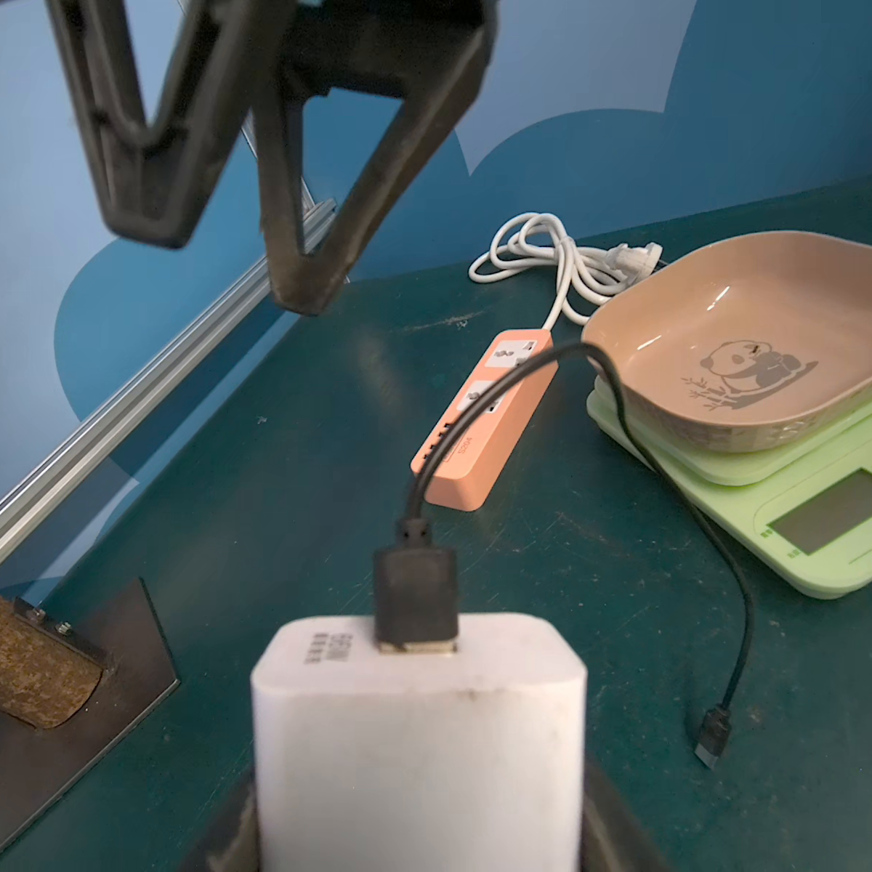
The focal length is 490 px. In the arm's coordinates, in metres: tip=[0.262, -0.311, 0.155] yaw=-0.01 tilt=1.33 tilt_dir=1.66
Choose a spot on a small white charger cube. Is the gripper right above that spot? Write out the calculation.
Small white charger cube: at (418, 755)
Spot straight below the gripper: (417, 750)
Offset right in the picture ≈ 0.012 m
Offset up in the picture ≈ -0.013 m
Picture right, in the arm's axes = (cos(yaw), sin(yaw)) = (cos(-0.01), sin(-0.01)) = (1.000, -0.010)
Picture up, in the arm's axes = (-sin(yaw), cos(yaw)) = (0.010, 1.000)
Move = offset right · picture right + offset up · picture up = 0.012 · (1.000, -0.010) + (-0.013) · (0.010, 1.000) = (0.012, -0.013) m
New position = tip + move = (0.262, -0.311) + (0.012, -0.013) = (0.274, -0.324) m
Length of the move = √(0.012² + (-0.013)²) = 0.018 m
Lined up (within 0.02 m)? 0.018 < 0.02, so yes
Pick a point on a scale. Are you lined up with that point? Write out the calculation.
Scale: at (844, 501)
Spot straight below the gripper: (417, 750)
Offset right in the picture ≈ 0.161 m
Offset up in the picture ≈ 0.121 m
Picture right, in the arm's axes = (cos(yaw), sin(yaw)) = (cos(-0.01), sin(-0.01)) = (1.000, -0.010)
Picture up, in the arm's axes = (-sin(yaw), cos(yaw)) = (0.010, 1.000)
Move = offset right · picture right + offset up · picture up = 0.161 · (1.000, -0.010) + 0.121 · (0.010, 1.000) = (0.162, 0.119) m
New position = tip + move = (0.262, -0.311) + (0.162, 0.119) = (0.424, -0.192) m
Length of the move = √(0.162² + 0.119²) = 0.201 m
Lined up (within 0.02 m)? 0.201 ≥ 0.02, so no
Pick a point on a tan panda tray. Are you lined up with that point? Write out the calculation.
Tan panda tray: at (782, 325)
Spot straight below the gripper: (417, 750)
Offset right in the picture ≈ 0.185 m
Offset up in the picture ≈ 0.223 m
Picture right, in the arm's axes = (cos(yaw), sin(yaw)) = (cos(-0.01), sin(-0.01)) = (1.000, -0.010)
Picture up, in the arm's axes = (-sin(yaw), cos(yaw)) = (0.010, 1.000)
Move = offset right · picture right + offset up · picture up = 0.185 · (1.000, -0.010) + 0.223 · (0.010, 1.000) = (0.187, 0.221) m
New position = tip + move = (0.262, -0.311) + (0.187, 0.221) = (0.449, -0.090) m
Length of the move = √(0.187² + 0.221²) = 0.289 m
Lined up (within 0.02 m)? 0.289 ≥ 0.02, so no
